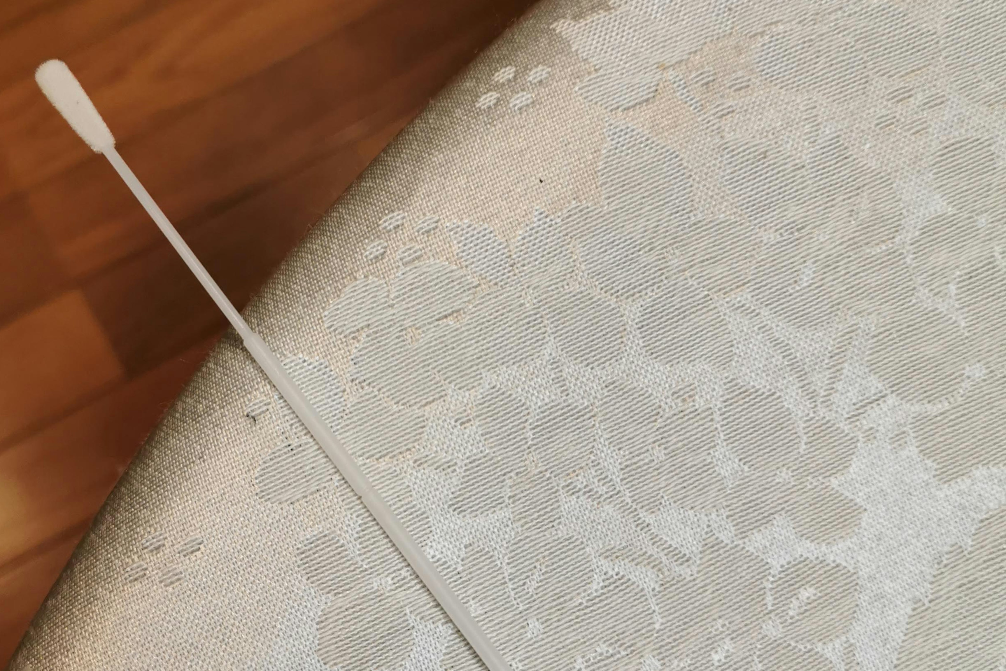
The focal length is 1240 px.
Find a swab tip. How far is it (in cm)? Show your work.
Pixel: (73, 104)
Opposite edges: (42, 63), (107, 149)
Apparent size = √((107 − 42)² + (149 − 63)²) = 108 px
True size ≈ 1.8 cm
Distance = focal length × true size ÷ apparent size = 1240 × 1.8 ÷ 108 = 20.7 cm
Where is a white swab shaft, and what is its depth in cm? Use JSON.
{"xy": [314, 424], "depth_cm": 17.7}
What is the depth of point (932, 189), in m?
0.182
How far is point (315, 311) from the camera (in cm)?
17.9
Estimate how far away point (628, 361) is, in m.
0.181
